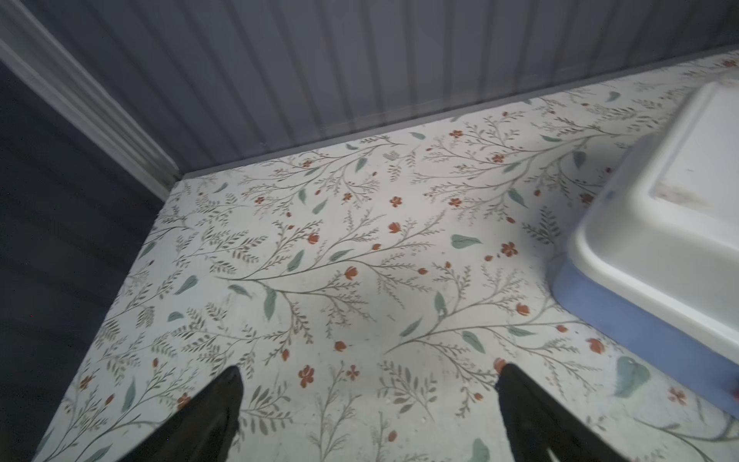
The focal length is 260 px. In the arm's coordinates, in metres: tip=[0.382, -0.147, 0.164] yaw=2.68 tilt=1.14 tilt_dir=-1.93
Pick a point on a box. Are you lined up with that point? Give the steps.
Box: pixel (659, 240)
Spot straight below the gripper: (407, 418)
Gap right in the image ≈ 0.149 m
Gap up in the image ≈ 0.062 m
Image right, in the arm's axes = (cos(yaw), sin(yaw)) = (cos(2.68), sin(2.68)) = (-0.895, 0.445)
Image up, in the arm's axes = (-sin(yaw), cos(yaw)) = (-0.445, -0.895)
Move = gap right × image right + gap up × image up = 0.149 × (-0.895, 0.445) + 0.062 × (-0.445, -0.895) = (-0.161, 0.011) m
New position = tip + move = (0.382, -0.147) + (-0.161, 0.011) = (0.221, -0.136) m
Length of the move = √((-0.161)² + 0.011²) = 0.161 m
Lined up (within 0.02 m)? 0.161 ≥ 0.02, so no
